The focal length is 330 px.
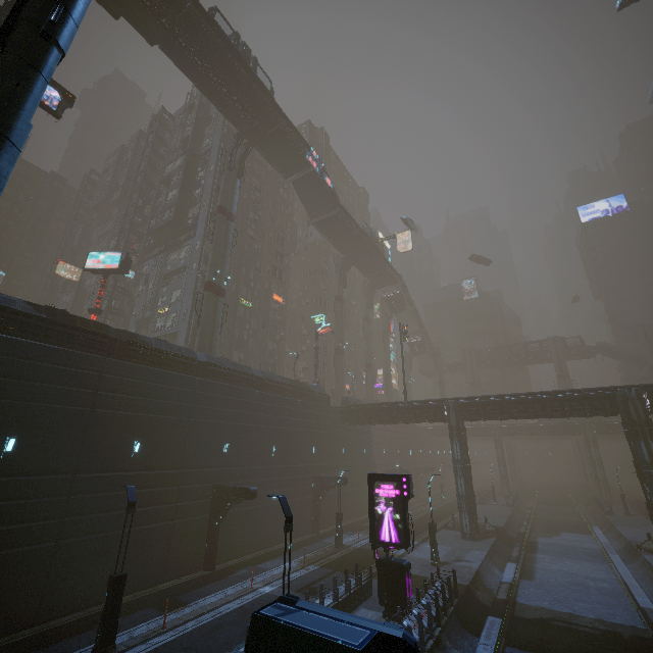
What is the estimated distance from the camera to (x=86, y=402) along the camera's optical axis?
670 inches

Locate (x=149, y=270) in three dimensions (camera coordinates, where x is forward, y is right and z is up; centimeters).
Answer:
(4328, -2347, 737)

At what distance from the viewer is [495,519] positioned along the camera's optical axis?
37.6 metres

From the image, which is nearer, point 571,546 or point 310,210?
point 571,546

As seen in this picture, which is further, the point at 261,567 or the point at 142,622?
the point at 261,567

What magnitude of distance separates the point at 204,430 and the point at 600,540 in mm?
37284

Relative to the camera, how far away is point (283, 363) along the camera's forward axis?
49.3m

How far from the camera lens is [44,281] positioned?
60.5 metres

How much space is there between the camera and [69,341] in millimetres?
17484

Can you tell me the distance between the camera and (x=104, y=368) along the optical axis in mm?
18094

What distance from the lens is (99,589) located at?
16219 mm

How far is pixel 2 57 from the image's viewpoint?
5.82 metres

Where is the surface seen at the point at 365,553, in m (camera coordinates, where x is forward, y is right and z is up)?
(24.56, 2.96, -17.08)

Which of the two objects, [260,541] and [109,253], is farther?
[109,253]

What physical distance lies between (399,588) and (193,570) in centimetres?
1329

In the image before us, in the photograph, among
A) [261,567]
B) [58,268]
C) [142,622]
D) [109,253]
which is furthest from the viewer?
[58,268]

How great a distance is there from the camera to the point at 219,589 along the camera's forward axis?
58.9ft

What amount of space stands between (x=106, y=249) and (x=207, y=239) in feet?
88.1

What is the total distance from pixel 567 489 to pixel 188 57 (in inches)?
3971

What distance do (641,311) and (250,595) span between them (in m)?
95.5

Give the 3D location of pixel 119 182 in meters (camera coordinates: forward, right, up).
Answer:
(56.97, -36.05, 25.19)

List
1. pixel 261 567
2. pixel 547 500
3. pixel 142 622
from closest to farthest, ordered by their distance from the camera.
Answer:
pixel 142 622
pixel 261 567
pixel 547 500

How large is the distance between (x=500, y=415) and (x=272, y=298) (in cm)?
3202
